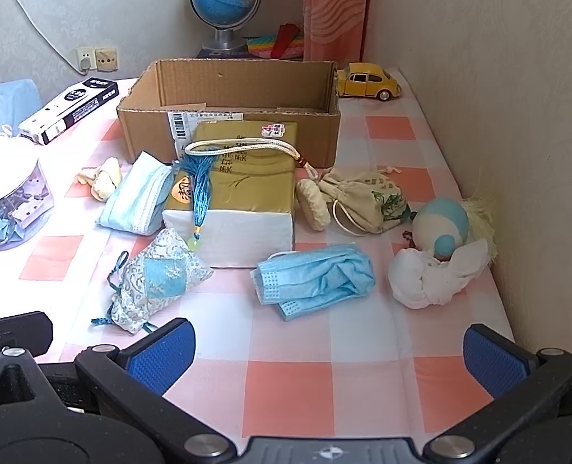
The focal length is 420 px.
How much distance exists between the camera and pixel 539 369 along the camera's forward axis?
74 mm

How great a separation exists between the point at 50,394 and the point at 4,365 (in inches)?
0.79

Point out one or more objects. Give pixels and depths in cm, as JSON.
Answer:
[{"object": "gold tissue pack", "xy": [238, 186], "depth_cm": 30.9}, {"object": "yellow toy car", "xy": [368, 79], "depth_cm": 53.6}, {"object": "beige drawstring pouch", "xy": [368, 202], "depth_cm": 34.0}, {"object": "blue patterned sachet", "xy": [159, 281], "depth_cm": 27.8}, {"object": "open cardboard box", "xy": [233, 101], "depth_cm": 51.3}]

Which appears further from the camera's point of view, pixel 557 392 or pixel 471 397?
pixel 471 397

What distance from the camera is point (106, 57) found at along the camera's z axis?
1363 mm

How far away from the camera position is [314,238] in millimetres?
356

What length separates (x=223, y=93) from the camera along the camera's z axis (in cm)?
50.8

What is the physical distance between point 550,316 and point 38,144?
1.990 ft

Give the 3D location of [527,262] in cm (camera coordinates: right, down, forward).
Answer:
(18.4, 2.4, 28.2)

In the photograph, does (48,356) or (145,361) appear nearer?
(145,361)

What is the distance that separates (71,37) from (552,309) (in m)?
1.641

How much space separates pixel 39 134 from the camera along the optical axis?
0.476 meters

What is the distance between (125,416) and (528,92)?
0.333 m

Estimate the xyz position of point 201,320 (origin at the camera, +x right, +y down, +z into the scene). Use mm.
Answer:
(-62, 64, 296)

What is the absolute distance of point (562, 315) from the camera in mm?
233

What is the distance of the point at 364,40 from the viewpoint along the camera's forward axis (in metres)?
0.959

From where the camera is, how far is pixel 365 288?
298 millimetres

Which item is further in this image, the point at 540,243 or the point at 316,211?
the point at 316,211
